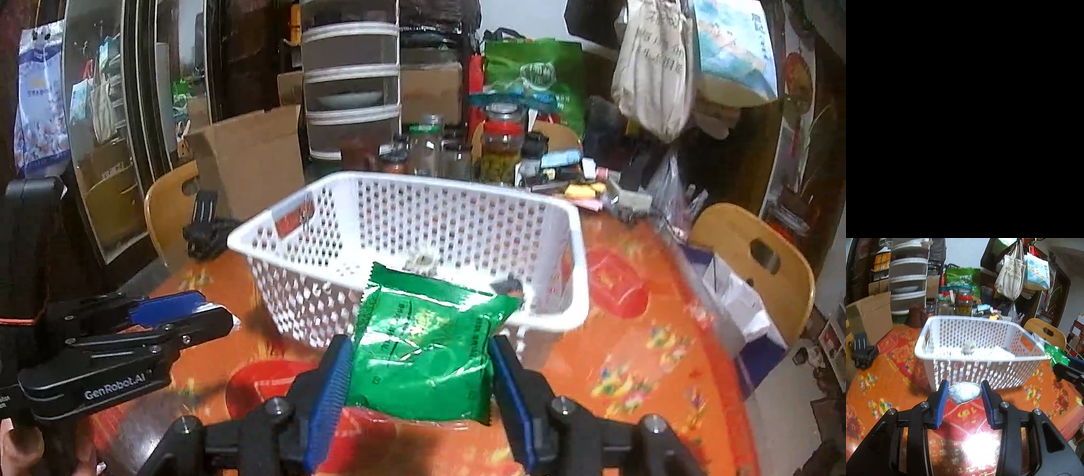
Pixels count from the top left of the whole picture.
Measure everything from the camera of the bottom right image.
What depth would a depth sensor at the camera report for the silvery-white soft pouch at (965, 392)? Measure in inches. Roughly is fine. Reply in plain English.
The silvery-white soft pouch at (965, 392) is at a depth of 4 inches.

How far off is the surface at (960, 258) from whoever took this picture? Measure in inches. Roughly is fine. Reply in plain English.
In this image, the depth of the surface at (960, 258) is roughly 39 inches.

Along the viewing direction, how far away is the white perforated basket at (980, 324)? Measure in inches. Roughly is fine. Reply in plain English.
Relative to the camera, the white perforated basket at (980, 324) sits at a depth of 14 inches.

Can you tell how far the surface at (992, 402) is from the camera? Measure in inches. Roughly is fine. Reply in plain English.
The surface at (992, 402) appears at a camera distance of 3 inches.

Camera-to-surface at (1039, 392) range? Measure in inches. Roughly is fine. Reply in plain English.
From the lens, the surface at (1039, 392) is about 11 inches away.

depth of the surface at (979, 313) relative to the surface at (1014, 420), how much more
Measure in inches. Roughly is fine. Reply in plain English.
How much farther the surface at (979, 313) is than the surface at (1014, 420) from the camera: 25 inches.

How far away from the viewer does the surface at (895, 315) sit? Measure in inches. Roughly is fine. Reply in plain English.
The surface at (895, 315) appears at a camera distance of 21 inches.

